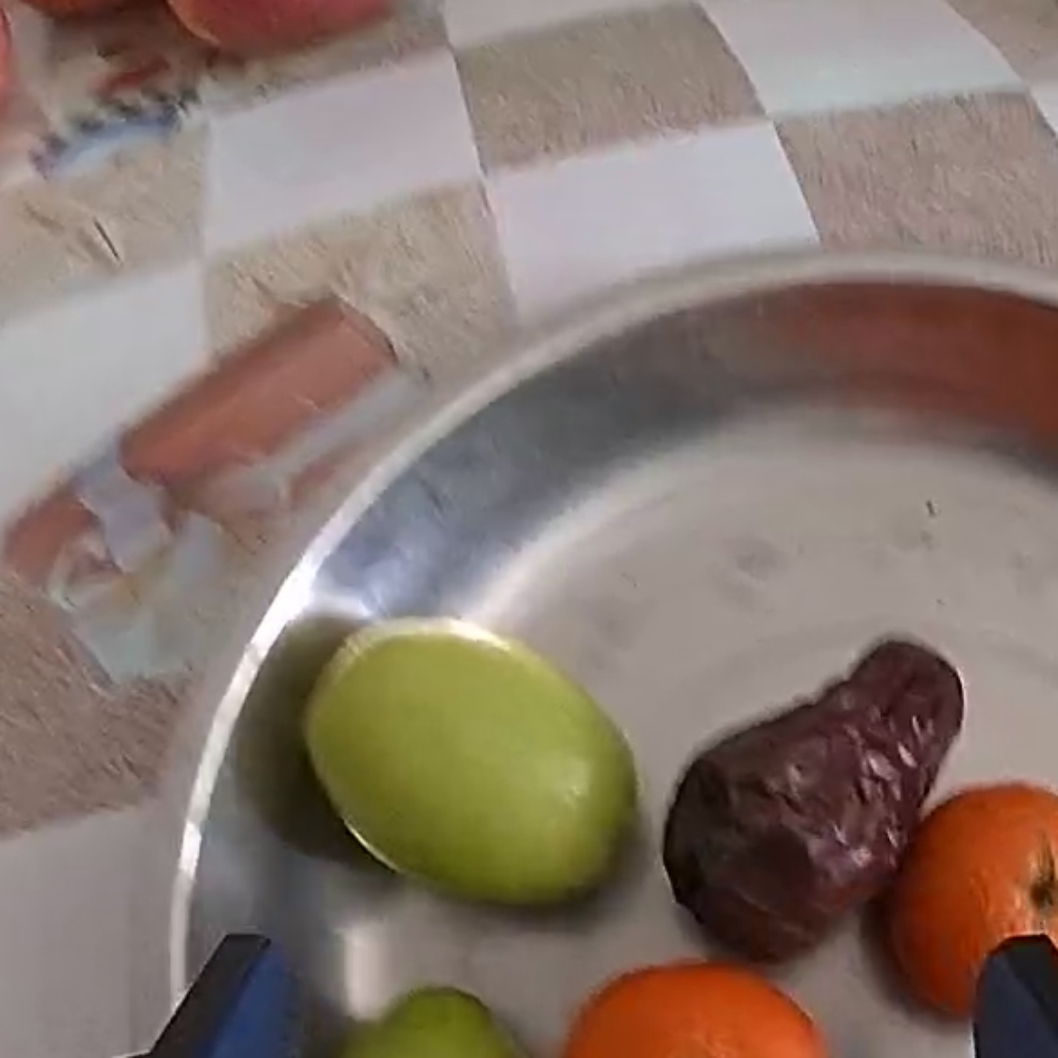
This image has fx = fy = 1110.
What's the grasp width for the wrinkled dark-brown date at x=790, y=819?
Around 1.1 inches
